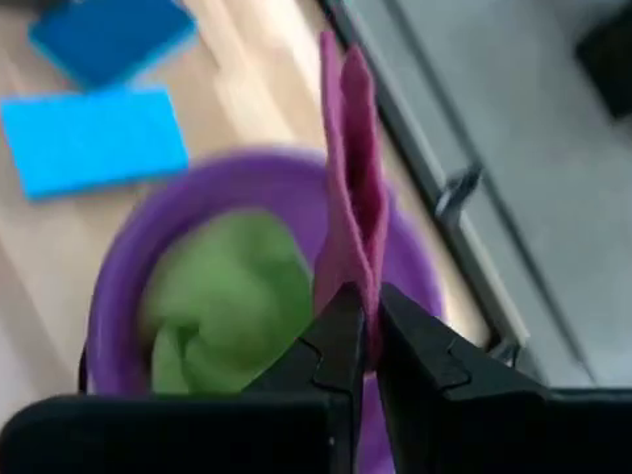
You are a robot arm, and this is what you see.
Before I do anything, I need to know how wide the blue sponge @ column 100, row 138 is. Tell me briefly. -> Edge to edge, the blue sponge @ column 100, row 138 spans 64 mm.
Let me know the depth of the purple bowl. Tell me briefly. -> The camera is separated from the purple bowl by 224 mm.
